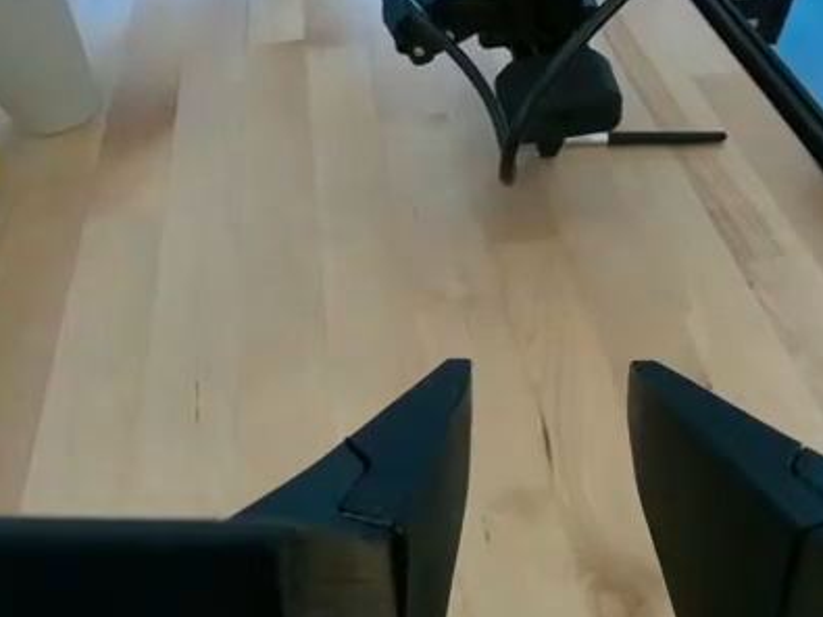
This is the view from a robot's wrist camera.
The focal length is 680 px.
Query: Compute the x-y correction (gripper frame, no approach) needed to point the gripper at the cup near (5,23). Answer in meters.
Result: Left by 0.294 m / up by 0.058 m.
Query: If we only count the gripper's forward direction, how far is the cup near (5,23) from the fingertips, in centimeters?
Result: 32.1 cm.
